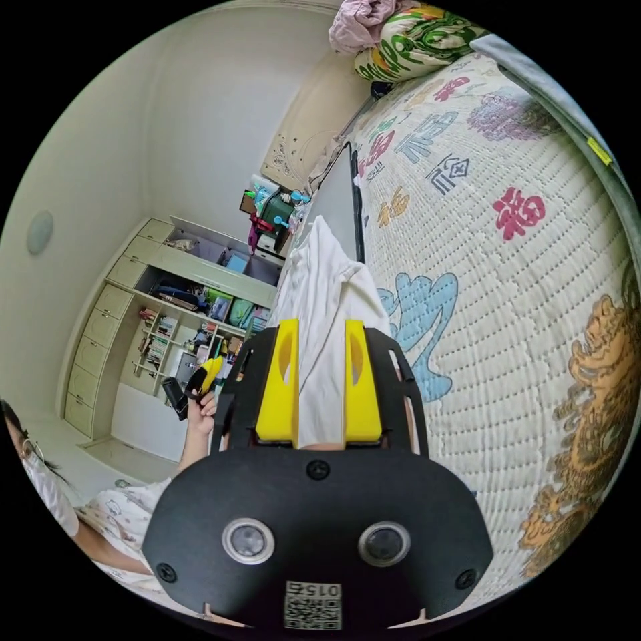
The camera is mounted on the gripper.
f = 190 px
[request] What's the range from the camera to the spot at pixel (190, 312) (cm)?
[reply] approx. 425.0 cm
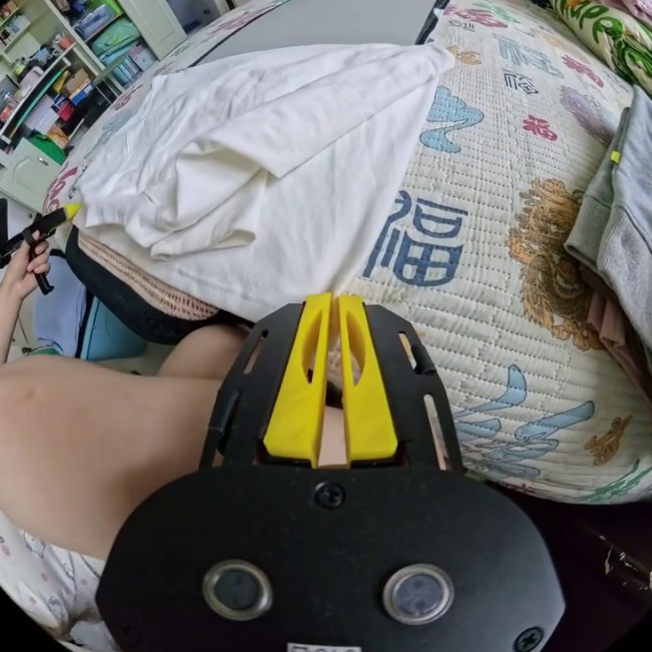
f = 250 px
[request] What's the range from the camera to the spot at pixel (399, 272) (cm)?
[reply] approx. 35.1 cm
